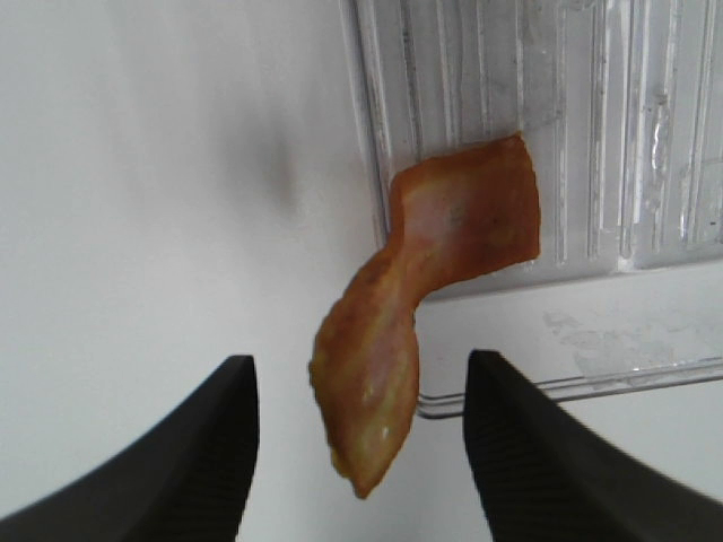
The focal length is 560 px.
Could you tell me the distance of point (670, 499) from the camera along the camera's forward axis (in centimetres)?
6.7

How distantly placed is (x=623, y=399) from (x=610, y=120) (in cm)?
11.0

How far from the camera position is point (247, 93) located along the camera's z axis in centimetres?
16.7

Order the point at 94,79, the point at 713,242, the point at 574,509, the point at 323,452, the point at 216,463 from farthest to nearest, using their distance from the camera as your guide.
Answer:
1. the point at 323,452
2. the point at 713,242
3. the point at 94,79
4. the point at 216,463
5. the point at 574,509

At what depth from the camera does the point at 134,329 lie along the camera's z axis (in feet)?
0.64

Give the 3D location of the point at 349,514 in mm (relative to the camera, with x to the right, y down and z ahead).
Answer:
(-4, 112, 235)

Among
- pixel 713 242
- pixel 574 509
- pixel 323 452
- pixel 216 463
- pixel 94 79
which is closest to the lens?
pixel 574 509

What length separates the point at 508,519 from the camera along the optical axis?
3.73 inches

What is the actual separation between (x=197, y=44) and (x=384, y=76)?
5.5 centimetres

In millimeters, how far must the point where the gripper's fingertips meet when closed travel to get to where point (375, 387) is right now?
6

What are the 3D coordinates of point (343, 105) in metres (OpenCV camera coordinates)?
(-0.005, -0.043, 0.170)

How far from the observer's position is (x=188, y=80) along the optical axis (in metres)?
0.17

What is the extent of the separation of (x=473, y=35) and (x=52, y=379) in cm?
18.5

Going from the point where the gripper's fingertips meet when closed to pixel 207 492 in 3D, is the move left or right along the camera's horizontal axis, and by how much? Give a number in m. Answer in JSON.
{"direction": "left", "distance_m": 0.023}

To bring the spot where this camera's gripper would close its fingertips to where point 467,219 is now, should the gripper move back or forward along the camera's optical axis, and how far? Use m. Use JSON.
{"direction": "forward", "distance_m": 0.057}

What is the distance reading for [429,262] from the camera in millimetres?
181

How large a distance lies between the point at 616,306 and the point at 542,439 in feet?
0.44

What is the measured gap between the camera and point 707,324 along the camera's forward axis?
0.21m

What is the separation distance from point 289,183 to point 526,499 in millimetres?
120

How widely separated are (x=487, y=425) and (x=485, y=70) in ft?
0.35

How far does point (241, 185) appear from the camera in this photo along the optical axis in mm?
178

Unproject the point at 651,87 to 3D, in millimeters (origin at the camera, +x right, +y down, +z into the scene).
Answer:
(89, -48, 171)

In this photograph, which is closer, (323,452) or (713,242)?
(713,242)

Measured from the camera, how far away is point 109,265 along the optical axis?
187mm

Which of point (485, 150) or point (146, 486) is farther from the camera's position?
point (485, 150)

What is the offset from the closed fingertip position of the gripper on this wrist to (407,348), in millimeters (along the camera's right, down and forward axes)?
(11, -7, 12)

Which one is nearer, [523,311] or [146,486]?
[146,486]
